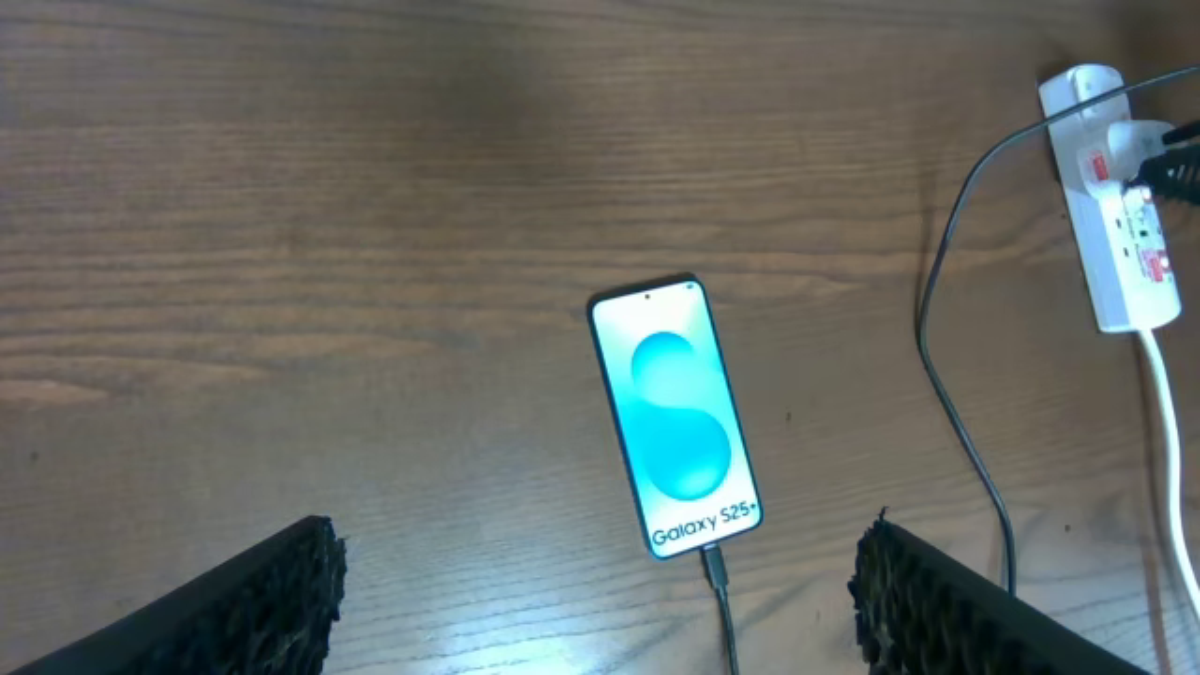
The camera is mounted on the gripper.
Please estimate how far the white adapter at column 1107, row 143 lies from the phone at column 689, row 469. 38.0 centimeters
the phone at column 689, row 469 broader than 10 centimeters no
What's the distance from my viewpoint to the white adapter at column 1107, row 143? 42.8 centimeters
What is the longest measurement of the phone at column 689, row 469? 16.1 centimeters
